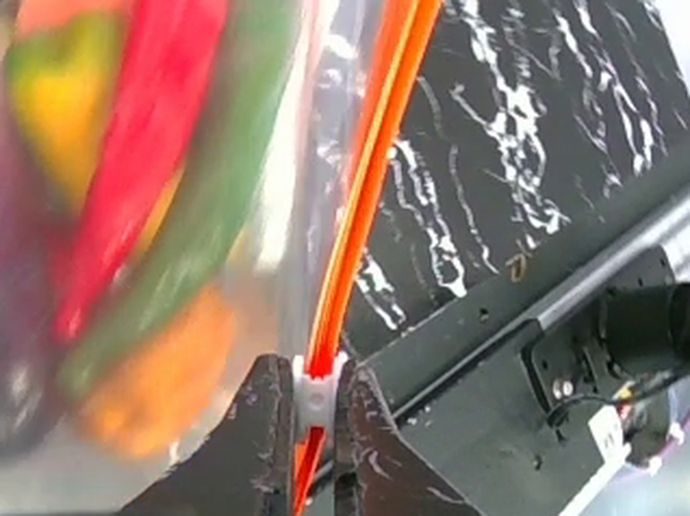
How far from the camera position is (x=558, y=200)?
626 mm

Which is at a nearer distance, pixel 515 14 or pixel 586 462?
pixel 586 462

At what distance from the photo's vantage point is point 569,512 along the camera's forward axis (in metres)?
0.57

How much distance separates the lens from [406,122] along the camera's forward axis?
540 mm

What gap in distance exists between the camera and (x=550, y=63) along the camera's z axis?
649 mm

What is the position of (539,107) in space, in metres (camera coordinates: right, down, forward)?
(0.144, -0.112, 0.629)

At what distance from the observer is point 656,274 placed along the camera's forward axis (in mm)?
679

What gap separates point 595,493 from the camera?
0.59 m

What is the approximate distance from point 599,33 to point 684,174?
155mm

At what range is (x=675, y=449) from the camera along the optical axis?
0.67 meters

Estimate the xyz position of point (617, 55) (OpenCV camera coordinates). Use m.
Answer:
(0.229, -0.171, 0.714)

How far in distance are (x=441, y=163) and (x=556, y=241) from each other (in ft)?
0.41

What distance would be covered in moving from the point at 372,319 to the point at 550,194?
0.20 meters

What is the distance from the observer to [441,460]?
0.10 m

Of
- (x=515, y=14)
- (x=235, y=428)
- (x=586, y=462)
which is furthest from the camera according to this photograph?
(x=515, y=14)

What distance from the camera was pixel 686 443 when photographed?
0.68 m

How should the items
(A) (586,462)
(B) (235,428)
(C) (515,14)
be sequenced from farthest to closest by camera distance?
(C) (515,14) → (A) (586,462) → (B) (235,428)

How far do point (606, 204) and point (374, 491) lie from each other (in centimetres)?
62.0

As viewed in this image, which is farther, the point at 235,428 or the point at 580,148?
the point at 580,148

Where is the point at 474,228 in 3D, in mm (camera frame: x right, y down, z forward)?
(85, -19, 561)

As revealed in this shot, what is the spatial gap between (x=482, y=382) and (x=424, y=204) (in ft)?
0.39

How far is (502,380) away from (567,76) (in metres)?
0.26
